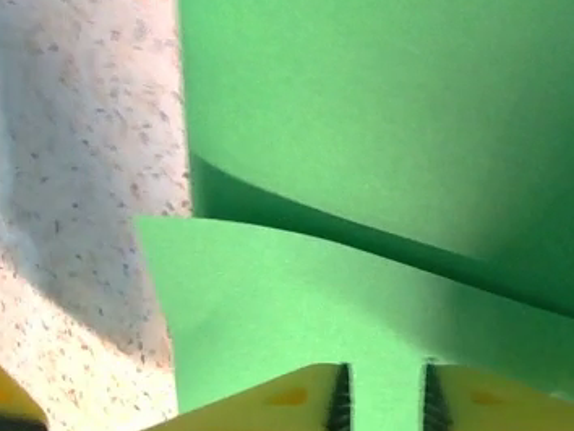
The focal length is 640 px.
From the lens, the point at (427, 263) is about 10.6 cm away.
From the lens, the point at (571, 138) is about 8.2 cm away.
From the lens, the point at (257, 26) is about 12.0 cm away.
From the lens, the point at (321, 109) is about 11.4 cm away.
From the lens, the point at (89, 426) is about 21.8 cm away.
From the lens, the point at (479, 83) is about 9.0 cm away.
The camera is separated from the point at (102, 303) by 19.1 cm.
